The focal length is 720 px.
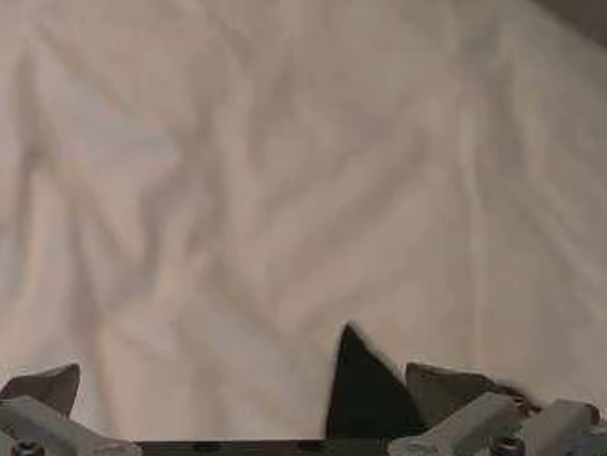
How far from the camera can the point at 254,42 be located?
62.2 cm

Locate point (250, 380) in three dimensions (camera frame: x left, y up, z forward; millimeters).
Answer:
(25, -72, 341)

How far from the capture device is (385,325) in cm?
42.8

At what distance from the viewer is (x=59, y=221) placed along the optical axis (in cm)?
35.6

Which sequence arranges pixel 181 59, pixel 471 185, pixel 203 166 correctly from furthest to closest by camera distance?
pixel 471 185 → pixel 181 59 → pixel 203 166

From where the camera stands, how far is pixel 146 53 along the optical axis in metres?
0.50

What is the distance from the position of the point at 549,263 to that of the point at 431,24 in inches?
16.79

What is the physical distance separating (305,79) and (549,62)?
589 millimetres

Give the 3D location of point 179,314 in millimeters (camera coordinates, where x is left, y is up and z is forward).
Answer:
(62, -43, 353)

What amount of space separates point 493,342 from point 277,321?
0.503 feet

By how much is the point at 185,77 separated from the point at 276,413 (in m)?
0.27

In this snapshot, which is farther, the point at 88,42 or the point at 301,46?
the point at 301,46

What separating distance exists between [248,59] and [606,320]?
0.34 m

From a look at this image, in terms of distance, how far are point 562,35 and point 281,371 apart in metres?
1.16

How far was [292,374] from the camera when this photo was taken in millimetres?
359

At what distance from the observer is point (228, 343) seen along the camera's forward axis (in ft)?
1.16

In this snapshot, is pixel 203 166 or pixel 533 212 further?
pixel 533 212

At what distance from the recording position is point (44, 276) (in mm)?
329

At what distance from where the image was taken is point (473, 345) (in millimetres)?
454

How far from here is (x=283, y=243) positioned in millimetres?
442

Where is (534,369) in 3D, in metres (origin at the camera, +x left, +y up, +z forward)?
(-0.144, -0.089, 0.476)

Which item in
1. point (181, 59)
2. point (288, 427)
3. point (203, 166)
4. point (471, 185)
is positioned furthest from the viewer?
point (471, 185)

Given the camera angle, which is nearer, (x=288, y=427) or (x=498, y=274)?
(x=288, y=427)
